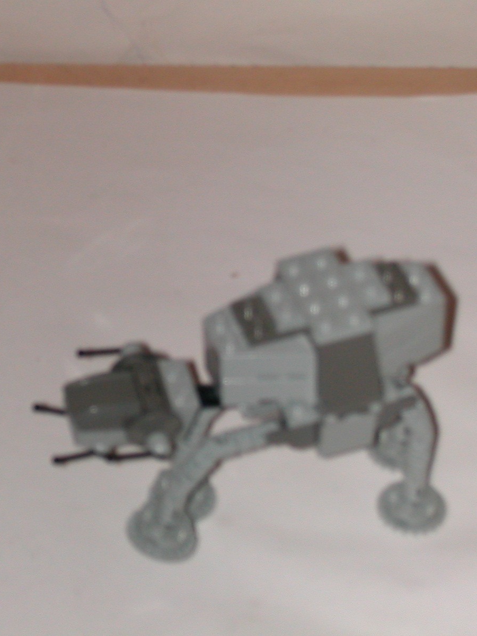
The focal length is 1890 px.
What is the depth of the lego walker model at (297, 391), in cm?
52.6
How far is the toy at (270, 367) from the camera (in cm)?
52.6
